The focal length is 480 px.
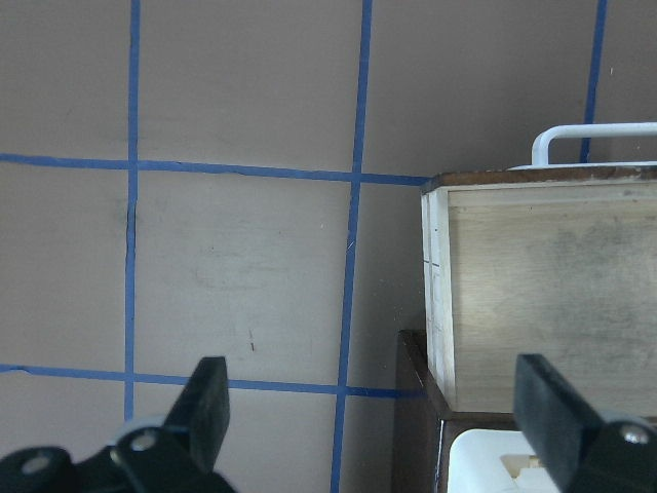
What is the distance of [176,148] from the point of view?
1.670 feet

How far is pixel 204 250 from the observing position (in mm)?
520

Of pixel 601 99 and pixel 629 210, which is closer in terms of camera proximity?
pixel 629 210

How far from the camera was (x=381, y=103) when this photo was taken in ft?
1.65

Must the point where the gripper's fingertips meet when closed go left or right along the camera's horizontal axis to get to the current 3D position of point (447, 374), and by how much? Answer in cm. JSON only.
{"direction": "right", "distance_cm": 7.1}

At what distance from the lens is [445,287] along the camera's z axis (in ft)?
1.18

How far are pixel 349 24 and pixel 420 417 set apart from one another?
386 millimetres

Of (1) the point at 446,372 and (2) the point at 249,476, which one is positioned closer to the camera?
(1) the point at 446,372

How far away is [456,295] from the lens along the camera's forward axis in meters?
0.40

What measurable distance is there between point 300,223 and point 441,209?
20.1 centimetres

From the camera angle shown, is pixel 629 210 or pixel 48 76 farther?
pixel 48 76

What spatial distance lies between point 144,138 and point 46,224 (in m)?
0.14

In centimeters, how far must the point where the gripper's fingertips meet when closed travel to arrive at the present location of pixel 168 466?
8.2

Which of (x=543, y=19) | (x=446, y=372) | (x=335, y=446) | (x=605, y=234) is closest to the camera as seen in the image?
(x=446, y=372)

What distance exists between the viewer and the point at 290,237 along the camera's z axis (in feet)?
1.70

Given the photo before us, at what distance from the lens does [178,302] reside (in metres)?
0.53

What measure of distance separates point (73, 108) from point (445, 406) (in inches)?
18.47

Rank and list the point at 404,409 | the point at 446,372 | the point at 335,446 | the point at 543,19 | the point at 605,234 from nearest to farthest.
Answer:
the point at 446,372
the point at 605,234
the point at 404,409
the point at 543,19
the point at 335,446

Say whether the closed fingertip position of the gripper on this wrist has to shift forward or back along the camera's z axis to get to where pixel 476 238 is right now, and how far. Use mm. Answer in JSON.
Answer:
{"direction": "forward", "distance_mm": 239}

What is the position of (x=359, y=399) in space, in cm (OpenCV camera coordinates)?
(2.6, 17.2, 53.6)

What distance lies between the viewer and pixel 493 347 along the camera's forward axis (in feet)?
1.30

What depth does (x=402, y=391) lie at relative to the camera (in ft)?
1.58

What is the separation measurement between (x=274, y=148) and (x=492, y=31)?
255 mm

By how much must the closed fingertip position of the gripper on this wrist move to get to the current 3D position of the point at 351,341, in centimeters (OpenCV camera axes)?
(0.5, 6.8, 37.0)

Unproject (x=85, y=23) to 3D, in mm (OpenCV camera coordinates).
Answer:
(-261, -231, 496)

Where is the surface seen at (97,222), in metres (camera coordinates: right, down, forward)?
(-0.259, -0.025, 0.518)

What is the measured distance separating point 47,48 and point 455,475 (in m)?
0.55
